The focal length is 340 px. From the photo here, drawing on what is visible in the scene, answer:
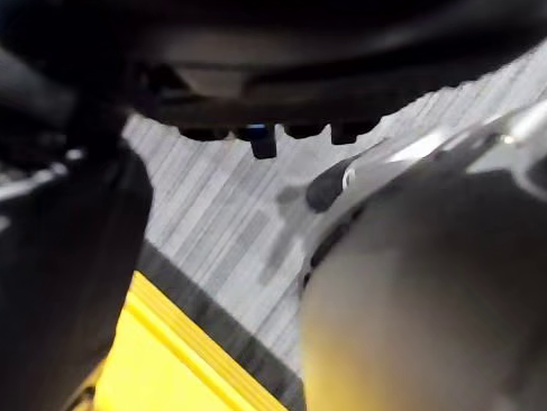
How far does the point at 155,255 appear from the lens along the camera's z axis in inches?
26.92

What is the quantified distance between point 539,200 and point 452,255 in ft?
0.09

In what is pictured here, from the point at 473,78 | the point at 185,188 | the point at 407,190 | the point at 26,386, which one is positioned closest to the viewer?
the point at 26,386

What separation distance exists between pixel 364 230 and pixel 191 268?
58.5cm

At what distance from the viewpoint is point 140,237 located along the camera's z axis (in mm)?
67

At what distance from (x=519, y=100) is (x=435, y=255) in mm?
595

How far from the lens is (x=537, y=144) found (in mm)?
137

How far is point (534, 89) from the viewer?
0.56 meters

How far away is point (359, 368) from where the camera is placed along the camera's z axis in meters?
0.11

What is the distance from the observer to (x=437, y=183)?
0.432ft

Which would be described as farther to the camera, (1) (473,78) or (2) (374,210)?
(2) (374,210)

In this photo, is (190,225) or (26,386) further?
(190,225)

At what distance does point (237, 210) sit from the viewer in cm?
65.3

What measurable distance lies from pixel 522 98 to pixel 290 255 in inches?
17.92

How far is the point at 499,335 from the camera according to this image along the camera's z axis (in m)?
0.08

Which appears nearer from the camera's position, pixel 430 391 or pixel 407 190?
pixel 430 391

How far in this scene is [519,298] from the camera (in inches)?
3.32

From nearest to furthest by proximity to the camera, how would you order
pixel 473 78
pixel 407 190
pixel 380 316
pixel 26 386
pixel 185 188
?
pixel 26 386 → pixel 473 78 → pixel 380 316 → pixel 407 190 → pixel 185 188

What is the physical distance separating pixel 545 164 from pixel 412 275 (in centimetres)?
5.6

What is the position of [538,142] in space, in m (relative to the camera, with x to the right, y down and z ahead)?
(0.105, -0.025, 0.141)

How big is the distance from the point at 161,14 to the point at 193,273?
67.3cm

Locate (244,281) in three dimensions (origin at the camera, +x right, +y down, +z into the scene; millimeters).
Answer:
(-57, 148, 664)

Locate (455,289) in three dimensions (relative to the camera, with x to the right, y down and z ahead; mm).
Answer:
(49, 22, 96)
